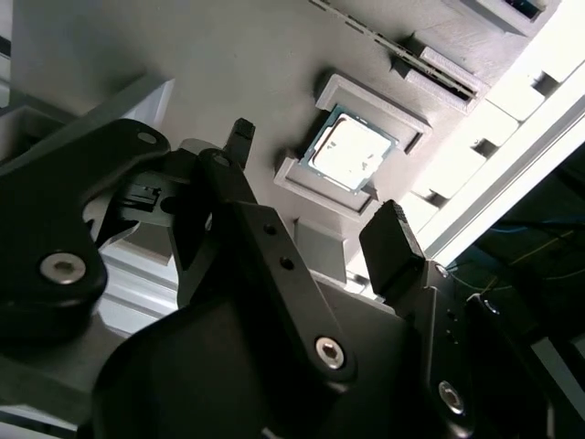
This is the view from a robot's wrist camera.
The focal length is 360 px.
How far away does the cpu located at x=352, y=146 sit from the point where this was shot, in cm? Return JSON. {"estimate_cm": 18.2}
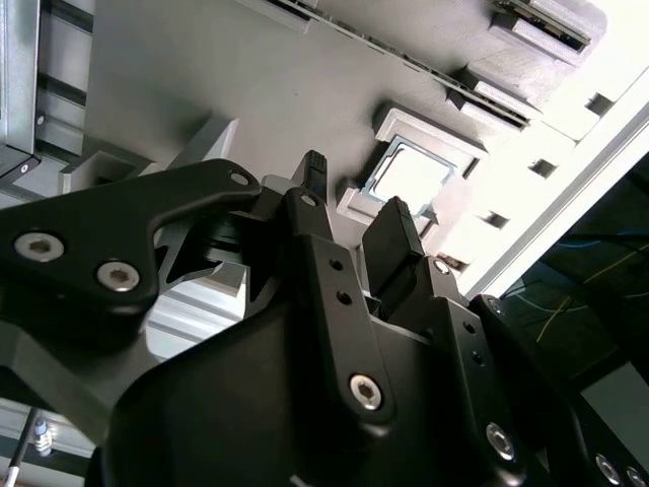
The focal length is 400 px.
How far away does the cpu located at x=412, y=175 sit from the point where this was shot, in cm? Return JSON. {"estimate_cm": 21.0}
